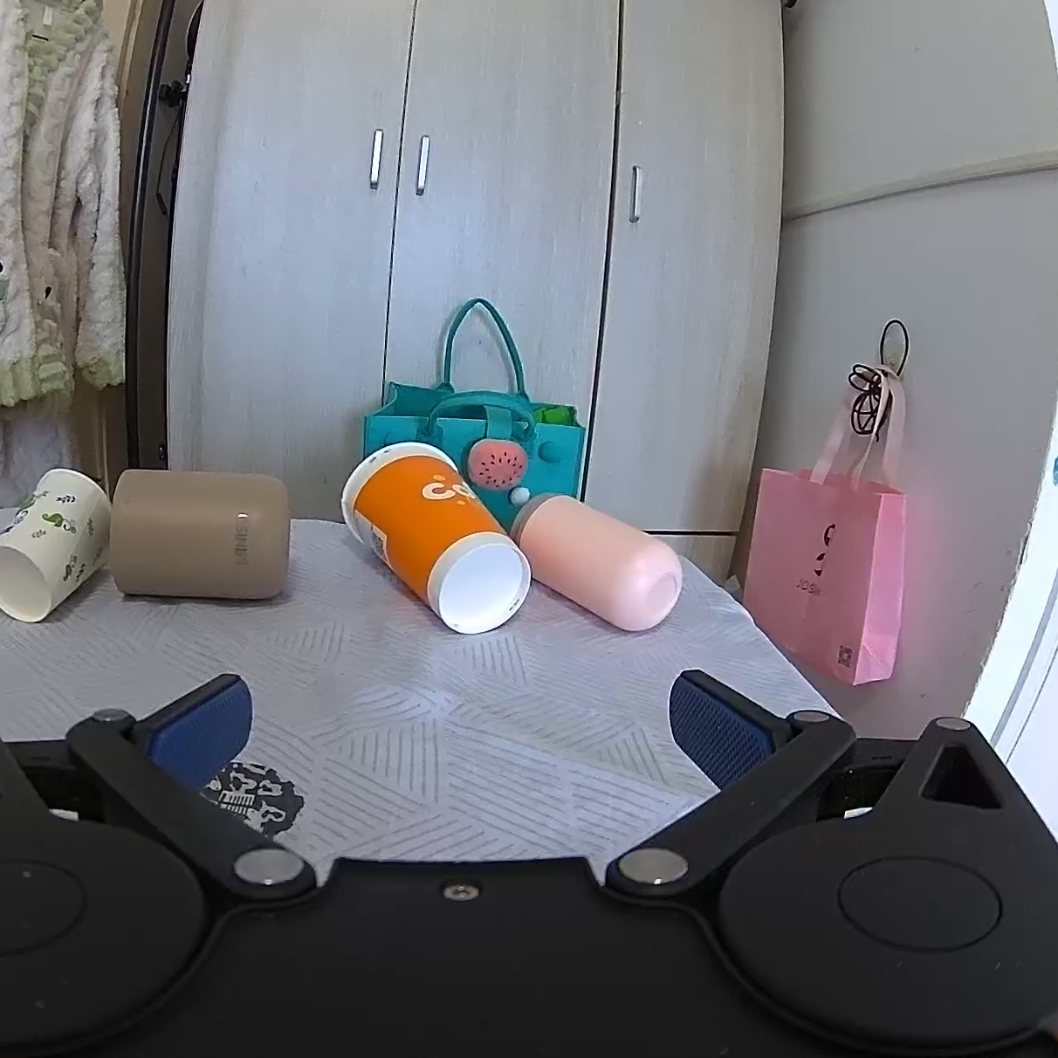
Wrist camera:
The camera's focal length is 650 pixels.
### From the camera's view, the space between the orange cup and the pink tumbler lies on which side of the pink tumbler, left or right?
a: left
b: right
a

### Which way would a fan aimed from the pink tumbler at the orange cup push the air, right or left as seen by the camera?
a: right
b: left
b

